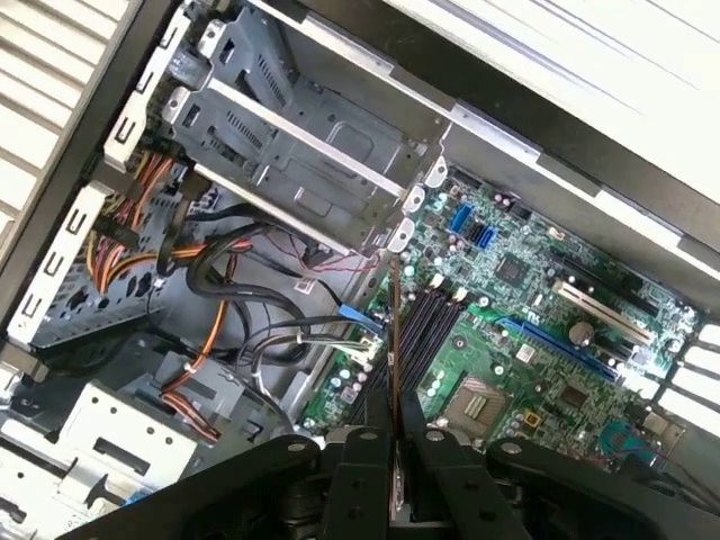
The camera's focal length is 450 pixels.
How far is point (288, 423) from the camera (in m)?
0.34
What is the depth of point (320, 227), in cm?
36.7
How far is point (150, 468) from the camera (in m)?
0.21
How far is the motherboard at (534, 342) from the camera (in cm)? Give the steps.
Real span: about 23.1 cm
Edge pixels: (400, 269), (645, 403)
Apparent span = sqrt((645 - 400)^2 + (403 - 269)^2) = 279 px
Distance = focal length * real span / apparent span = 450 * 23.1 / 279 = 37.3 cm
